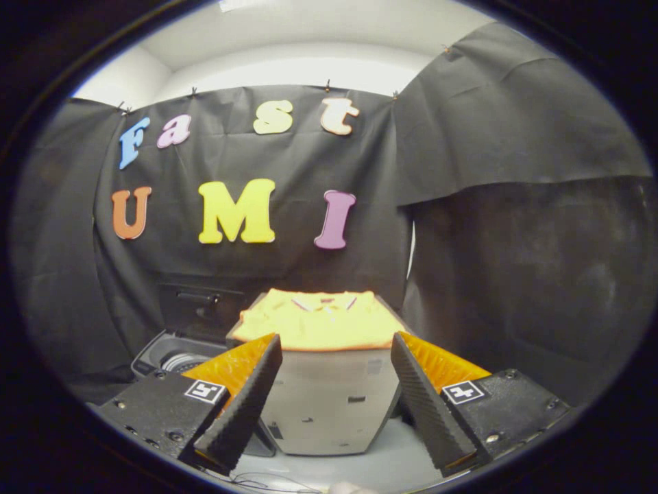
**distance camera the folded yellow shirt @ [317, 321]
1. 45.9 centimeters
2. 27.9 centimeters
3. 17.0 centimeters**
1.

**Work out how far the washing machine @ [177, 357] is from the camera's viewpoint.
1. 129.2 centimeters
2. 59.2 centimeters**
2.

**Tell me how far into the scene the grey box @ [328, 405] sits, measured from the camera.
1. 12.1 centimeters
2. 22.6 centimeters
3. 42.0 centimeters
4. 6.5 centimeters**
3.

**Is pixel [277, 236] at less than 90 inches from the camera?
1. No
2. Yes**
2.

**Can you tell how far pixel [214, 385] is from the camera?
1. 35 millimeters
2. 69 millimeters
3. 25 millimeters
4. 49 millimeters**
2.

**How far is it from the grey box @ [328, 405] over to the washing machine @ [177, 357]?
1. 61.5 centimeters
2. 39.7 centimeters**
1.

